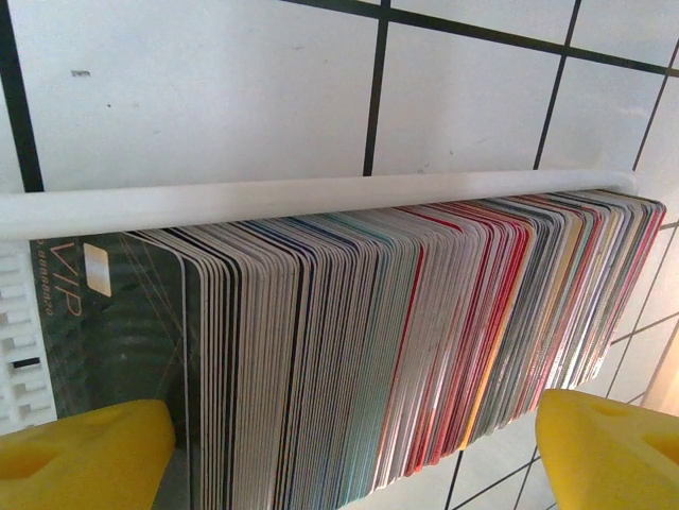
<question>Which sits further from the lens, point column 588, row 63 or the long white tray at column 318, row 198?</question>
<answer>point column 588, row 63</answer>
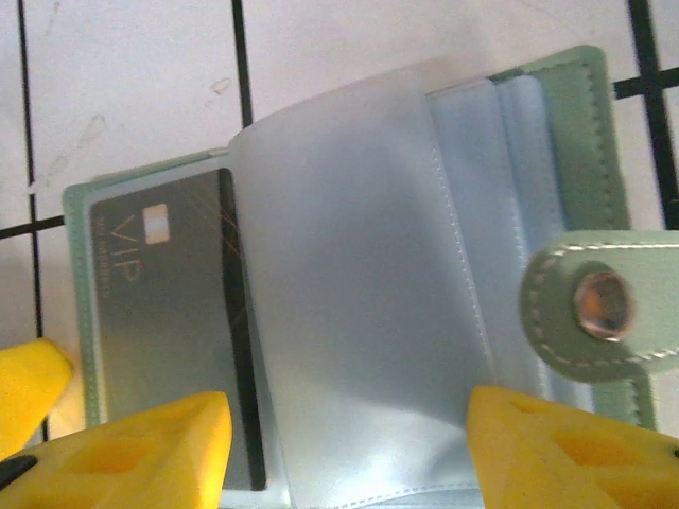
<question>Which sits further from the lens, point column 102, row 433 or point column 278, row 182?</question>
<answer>point column 278, row 182</answer>
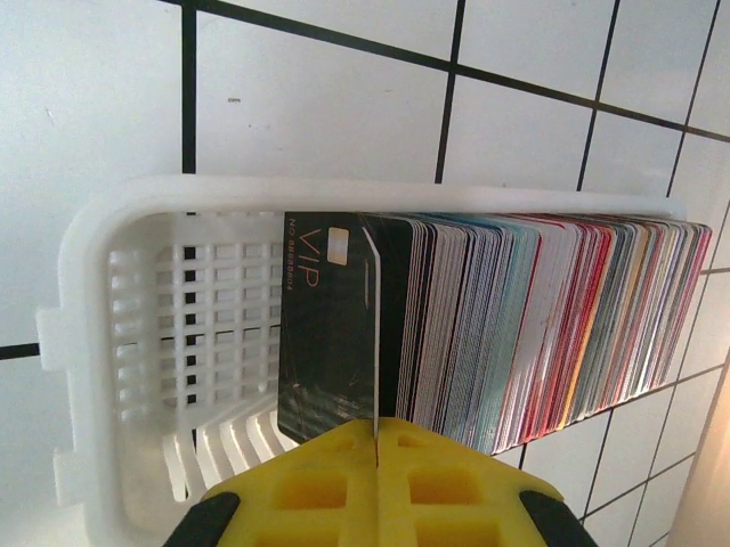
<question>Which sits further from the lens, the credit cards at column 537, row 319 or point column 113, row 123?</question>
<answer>credit cards at column 537, row 319</answer>
